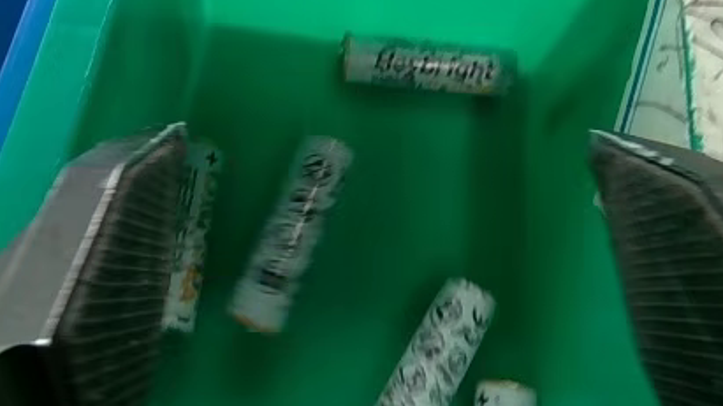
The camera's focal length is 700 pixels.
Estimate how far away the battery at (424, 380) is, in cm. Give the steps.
Real size ≈ 1.3 cm
Edge pixels: (397, 367), (452, 395)
Size in the image = √((452 - 397)² + (395 - 367)²) = 62 px
Distance from the camera = focal length × real size / size in the image = 700 × 1.3 / 62 = 14.7 cm
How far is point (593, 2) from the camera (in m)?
0.166
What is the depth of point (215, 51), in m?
0.205
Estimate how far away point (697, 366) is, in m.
0.072
